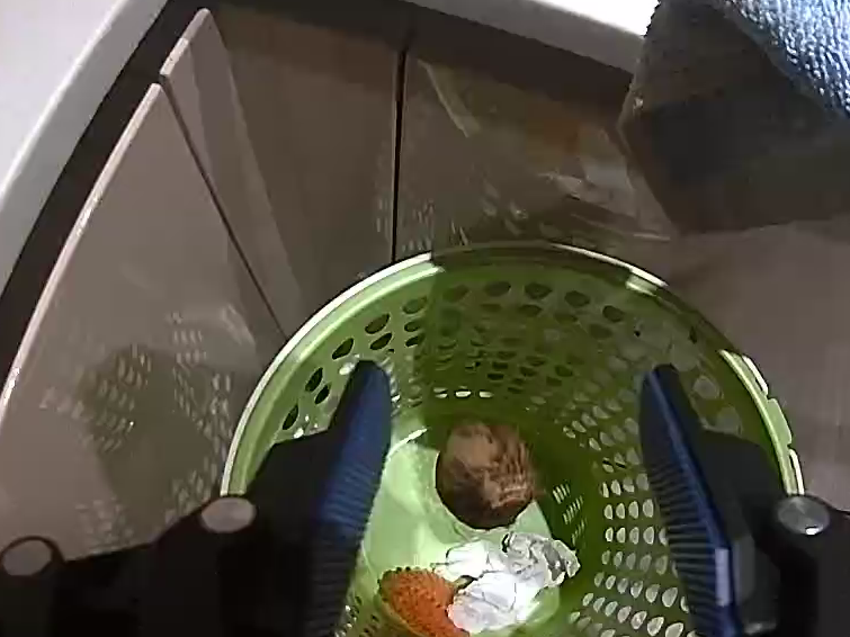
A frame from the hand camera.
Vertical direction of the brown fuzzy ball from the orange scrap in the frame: up
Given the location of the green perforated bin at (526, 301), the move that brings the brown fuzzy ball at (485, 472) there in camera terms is 2.8cm to the right, 14.7cm up and 13.7cm back.
